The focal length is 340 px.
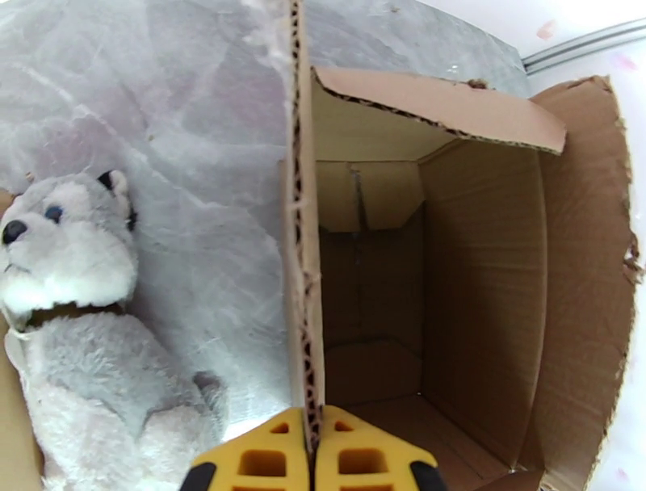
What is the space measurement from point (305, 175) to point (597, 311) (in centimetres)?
15.7

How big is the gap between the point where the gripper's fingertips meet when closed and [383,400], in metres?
0.229

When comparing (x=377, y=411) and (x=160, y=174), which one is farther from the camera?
(x=377, y=411)

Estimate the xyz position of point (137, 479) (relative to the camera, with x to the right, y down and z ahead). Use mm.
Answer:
(-91, 116, 124)

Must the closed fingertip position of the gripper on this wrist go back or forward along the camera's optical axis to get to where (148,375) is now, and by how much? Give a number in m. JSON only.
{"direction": "forward", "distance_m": 0.077}

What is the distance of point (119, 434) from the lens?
0.428ft

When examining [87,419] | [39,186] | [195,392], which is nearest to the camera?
[87,419]

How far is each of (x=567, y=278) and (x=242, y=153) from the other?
0.842 ft

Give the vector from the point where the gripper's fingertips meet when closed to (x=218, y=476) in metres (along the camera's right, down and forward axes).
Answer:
(-0.022, -0.003, -0.035)

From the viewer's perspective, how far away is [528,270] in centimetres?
16.8

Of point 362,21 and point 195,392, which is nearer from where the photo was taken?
point 195,392

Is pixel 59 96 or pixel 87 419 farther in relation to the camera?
pixel 59 96

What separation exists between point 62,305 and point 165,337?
0.368ft

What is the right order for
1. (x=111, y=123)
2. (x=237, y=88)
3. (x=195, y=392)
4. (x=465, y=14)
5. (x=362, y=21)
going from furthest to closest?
(x=465, y=14) → (x=362, y=21) → (x=237, y=88) → (x=111, y=123) → (x=195, y=392)

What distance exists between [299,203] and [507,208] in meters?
0.166

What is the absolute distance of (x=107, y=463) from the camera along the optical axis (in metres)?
0.113

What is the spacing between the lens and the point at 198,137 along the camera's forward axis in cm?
26.0

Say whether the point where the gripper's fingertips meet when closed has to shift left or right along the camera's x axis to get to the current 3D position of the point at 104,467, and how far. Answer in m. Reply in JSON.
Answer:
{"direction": "left", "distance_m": 0.104}

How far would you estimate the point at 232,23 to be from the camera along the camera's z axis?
0.877 ft

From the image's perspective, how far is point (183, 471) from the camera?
147 mm

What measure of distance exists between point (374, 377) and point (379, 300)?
0.236ft

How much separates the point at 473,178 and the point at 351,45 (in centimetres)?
22.3

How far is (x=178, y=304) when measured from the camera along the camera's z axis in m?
0.255

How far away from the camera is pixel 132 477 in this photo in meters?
0.122

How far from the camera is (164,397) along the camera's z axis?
0.559ft

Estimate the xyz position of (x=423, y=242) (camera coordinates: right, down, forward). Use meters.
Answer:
(0.093, -0.009, 0.283)

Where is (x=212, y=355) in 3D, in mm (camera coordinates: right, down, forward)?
(-85, 85, 265)
